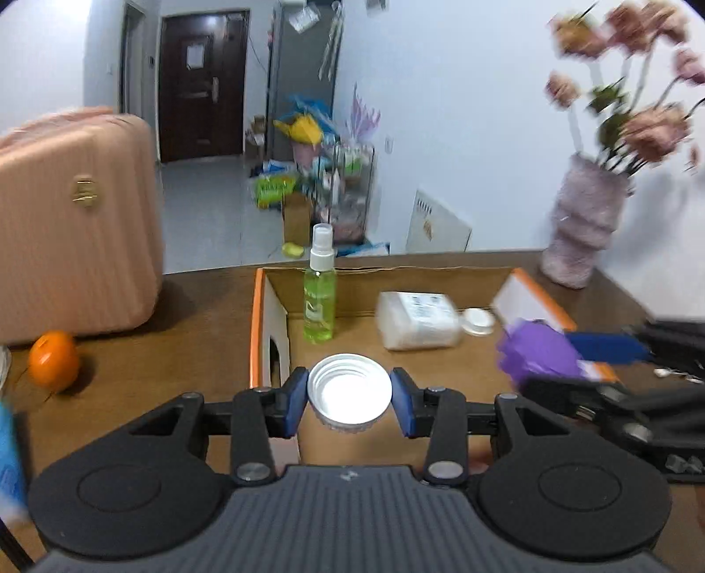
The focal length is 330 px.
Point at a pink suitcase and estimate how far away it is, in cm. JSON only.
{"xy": [75, 221], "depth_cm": 22.2}
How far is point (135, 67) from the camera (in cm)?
232.0
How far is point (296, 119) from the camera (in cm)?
229.4
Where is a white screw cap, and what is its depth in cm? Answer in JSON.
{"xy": [349, 393], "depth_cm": 13.0}
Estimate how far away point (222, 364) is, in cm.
31.3
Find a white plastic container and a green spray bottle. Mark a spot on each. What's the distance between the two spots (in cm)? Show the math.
White plastic container: pixel (419, 326), depth ~ 33.3 cm
Green spray bottle: pixel (320, 304), depth ~ 32.2 cm
Offset in the image plane ~ 10.3 cm
Depth offset = 33.3 - 32.2 = 1.1 cm
Straight-line distance = sqrt(offset in the image plane**2 + depth offset**2) = sqrt(10.3**2 + 1.1**2) = 10.4 cm
